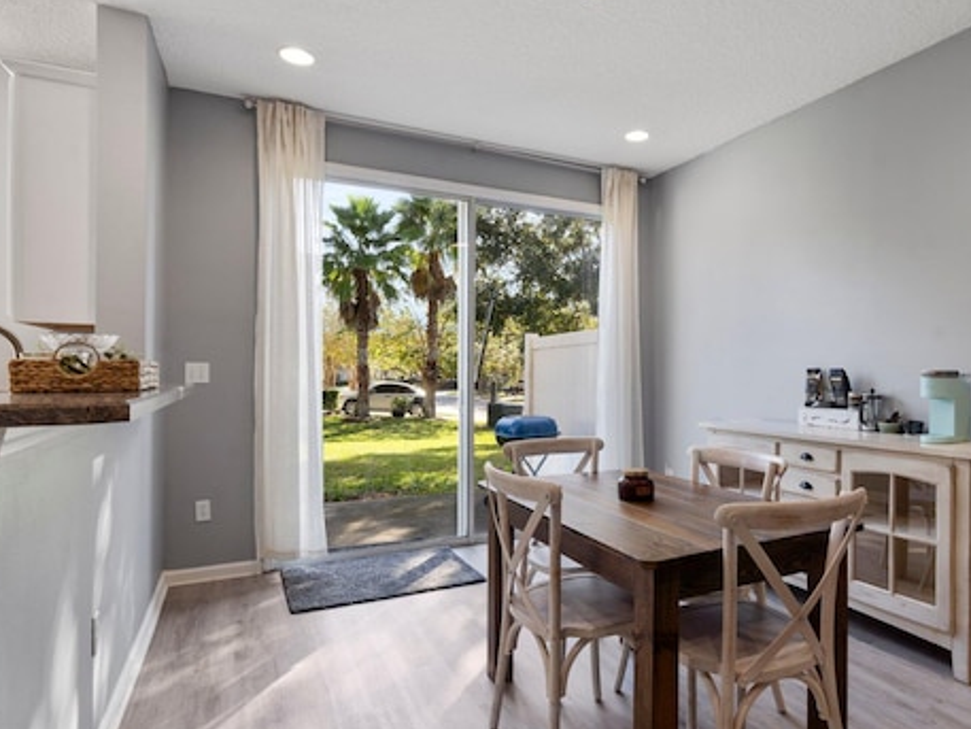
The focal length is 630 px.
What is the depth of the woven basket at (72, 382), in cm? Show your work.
Edges: (8, 375), (156, 375)
Actual size ≈ 35.7 cm
Size in pixels = 156 - 8 = 148 px
Depth = focal length * actual size / size in pixels = 630 * 35.7 / 148 = 152.0 cm
